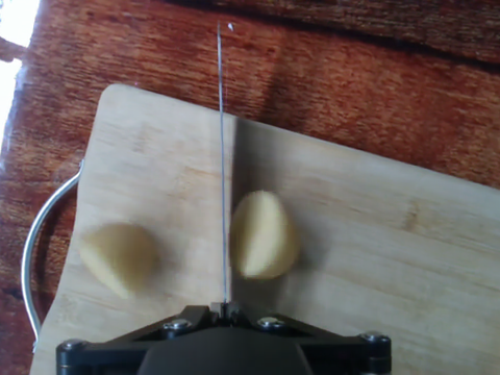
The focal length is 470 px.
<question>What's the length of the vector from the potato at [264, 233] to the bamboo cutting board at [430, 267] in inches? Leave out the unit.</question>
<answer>4.6</answer>
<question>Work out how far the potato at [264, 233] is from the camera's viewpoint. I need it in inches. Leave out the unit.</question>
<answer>9.5</answer>
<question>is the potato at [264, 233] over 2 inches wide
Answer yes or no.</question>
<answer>no</answer>
